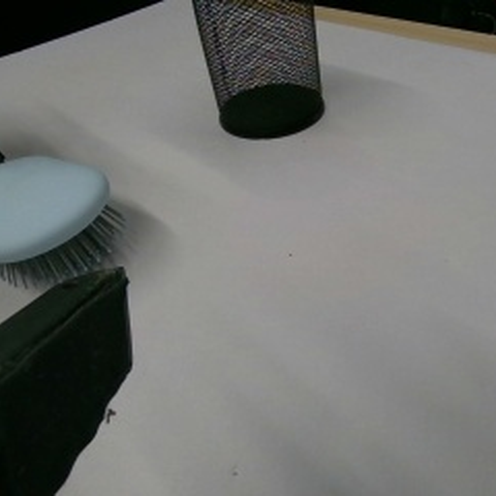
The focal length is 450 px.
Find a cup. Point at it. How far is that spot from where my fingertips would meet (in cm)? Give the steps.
Where the fingertips would meet: at (338, 274), depth ≈ 11.2 cm
Cup: at (263, 63), depth ≈ 29.5 cm
Ahead = object depth − fingertip depth = 29.5 − 11.2 = 18.3 cm
Right of the fingertips ≈ -3.5 cm
Down from the fingertips ≈ -12.8 cm
Distance = √(ahead² + right² + down²) = √(18.3² + (-3.5)² + (-12.8)²) = 22.6 cm
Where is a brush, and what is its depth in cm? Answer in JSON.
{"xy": [21, 211], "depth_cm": 23.0}
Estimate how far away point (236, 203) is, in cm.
27.5
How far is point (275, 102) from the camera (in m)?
0.314
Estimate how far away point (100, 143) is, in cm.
35.3
